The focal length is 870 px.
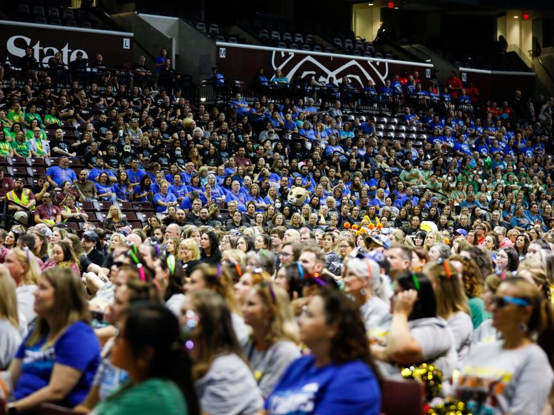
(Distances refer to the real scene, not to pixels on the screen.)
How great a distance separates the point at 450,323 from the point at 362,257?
1.67 m

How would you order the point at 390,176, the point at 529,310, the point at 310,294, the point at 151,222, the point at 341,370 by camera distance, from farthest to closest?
the point at 390,176, the point at 151,222, the point at 310,294, the point at 529,310, the point at 341,370

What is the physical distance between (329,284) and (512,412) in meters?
1.86

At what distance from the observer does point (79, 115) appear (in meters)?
16.8

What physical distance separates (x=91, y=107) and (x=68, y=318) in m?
13.6

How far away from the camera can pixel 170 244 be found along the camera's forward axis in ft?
29.7

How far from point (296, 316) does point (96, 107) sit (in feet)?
42.3

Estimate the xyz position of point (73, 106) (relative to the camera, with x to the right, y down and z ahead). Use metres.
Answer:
(-3.97, -1.98, 17.02)

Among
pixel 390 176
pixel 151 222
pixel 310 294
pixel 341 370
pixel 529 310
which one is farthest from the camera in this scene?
pixel 390 176

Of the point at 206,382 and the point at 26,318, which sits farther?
the point at 26,318

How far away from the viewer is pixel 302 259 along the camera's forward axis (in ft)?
20.8

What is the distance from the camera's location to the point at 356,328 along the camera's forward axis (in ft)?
11.1

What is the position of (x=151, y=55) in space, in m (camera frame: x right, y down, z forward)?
(-3.23, -3.91, 22.37)

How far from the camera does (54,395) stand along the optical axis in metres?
4.04

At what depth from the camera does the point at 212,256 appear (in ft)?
30.3

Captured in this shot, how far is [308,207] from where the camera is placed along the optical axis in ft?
49.3

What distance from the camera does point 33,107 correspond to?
15786 millimetres

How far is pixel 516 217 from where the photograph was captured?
58.6ft

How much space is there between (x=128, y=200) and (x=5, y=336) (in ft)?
34.4

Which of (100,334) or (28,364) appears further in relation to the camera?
(100,334)

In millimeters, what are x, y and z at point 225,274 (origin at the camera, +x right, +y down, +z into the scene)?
(-312, 404, 5231)

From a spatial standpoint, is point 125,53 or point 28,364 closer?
point 28,364

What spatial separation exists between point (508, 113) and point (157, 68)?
10.8 m
